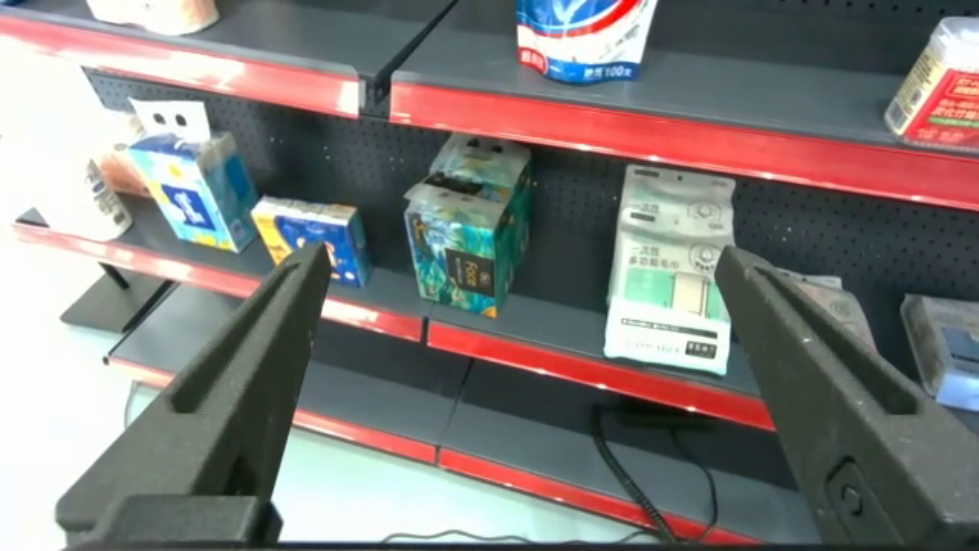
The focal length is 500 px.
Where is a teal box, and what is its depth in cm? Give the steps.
Location: (195, 173)
Opposite edges: (175, 135), (239, 252)
Size in pixels = √((239 − 175)² + (252 − 135)²) = 133 px
True size ≈ 20.2 cm
Depth = focal length × true size / size in pixels = 500 × 20.2 / 133 = 75.9 cm
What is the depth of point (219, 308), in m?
1.22
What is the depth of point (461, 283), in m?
0.74
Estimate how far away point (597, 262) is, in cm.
86.6
